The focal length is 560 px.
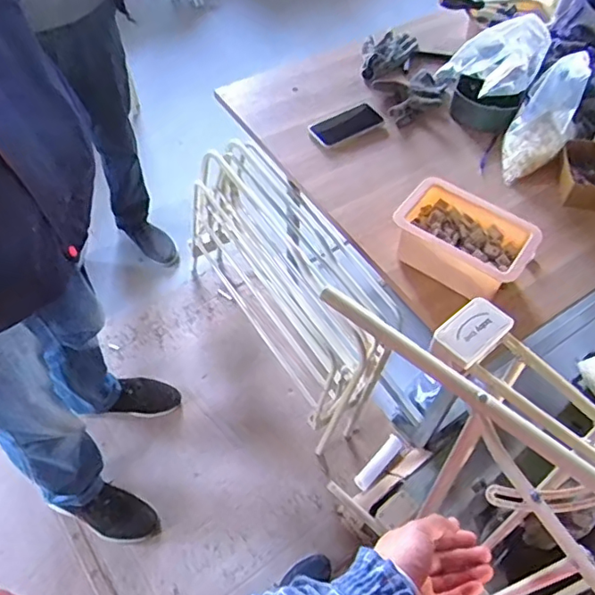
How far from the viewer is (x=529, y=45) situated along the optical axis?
101.7 centimetres

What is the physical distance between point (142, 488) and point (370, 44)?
46.96 inches

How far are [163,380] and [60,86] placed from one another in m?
0.990

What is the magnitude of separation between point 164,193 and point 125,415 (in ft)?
2.357

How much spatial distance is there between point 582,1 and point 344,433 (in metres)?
1.137

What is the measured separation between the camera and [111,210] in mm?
1749

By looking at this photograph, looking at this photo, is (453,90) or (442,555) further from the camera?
(453,90)

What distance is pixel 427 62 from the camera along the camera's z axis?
4.143ft

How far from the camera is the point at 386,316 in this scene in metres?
1.226

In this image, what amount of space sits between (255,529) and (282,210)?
0.786m

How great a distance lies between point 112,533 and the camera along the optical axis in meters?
1.313

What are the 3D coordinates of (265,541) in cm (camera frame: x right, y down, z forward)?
(-7.8, 59.1, 134.7)

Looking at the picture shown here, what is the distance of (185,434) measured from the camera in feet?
4.862

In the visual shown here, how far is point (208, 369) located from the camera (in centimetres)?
157.6

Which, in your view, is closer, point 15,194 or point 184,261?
point 15,194

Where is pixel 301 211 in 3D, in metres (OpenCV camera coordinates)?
(0.008, -0.204, 1.323)

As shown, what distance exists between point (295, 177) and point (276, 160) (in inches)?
2.26

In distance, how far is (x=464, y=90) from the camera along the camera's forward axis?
113.2cm

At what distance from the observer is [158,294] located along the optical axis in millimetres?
1730

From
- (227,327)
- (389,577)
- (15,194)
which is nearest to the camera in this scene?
(389,577)

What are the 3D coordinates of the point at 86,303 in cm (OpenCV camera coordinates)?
(-37.6, 1.1, 99.3)

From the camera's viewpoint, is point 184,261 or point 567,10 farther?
point 184,261

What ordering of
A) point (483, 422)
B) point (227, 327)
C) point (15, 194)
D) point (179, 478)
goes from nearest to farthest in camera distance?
1. point (483, 422)
2. point (15, 194)
3. point (179, 478)
4. point (227, 327)
